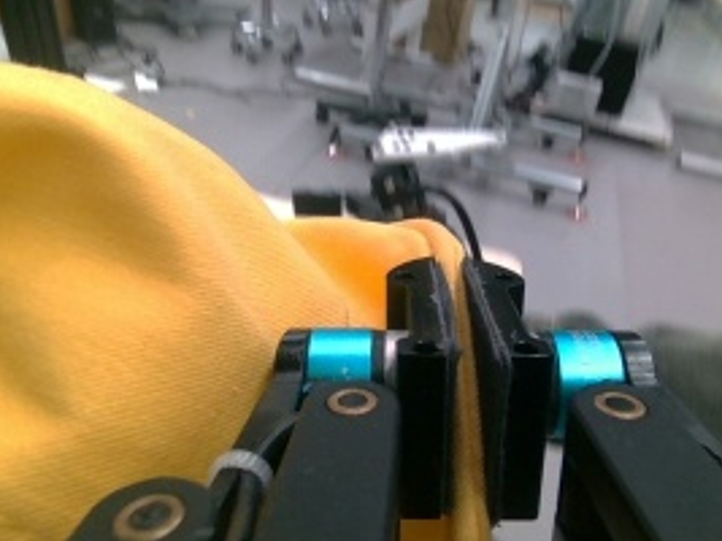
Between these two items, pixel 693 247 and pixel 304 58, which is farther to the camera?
pixel 304 58

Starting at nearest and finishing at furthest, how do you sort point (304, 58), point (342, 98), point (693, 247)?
point (693, 247) < point (342, 98) < point (304, 58)

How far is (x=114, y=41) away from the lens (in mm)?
3268

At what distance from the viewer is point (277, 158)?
2312 mm

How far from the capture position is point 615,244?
2.099 meters

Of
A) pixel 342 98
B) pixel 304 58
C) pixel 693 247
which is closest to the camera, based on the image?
pixel 693 247

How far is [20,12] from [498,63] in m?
1.824

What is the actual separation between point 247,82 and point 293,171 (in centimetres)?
95.2

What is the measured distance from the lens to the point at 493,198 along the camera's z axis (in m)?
2.294

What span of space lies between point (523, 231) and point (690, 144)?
5.077ft

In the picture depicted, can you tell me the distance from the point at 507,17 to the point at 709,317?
4.742ft

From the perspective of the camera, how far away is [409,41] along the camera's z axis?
3593 mm

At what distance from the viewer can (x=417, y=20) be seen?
3448 mm

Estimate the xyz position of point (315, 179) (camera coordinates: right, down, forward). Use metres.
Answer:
(-0.167, -0.337, 2.212)

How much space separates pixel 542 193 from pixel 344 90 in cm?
117.7

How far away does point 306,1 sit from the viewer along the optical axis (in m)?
4.417

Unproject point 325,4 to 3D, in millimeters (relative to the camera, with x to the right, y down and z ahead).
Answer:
(-252, -1966, 4377)

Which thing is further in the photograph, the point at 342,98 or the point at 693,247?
the point at 342,98

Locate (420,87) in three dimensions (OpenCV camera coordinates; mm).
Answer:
(318, -961, 3095)

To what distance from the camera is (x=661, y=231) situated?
7.292 ft

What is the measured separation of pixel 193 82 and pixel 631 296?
2.196 metres

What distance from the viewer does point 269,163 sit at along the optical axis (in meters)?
2.277
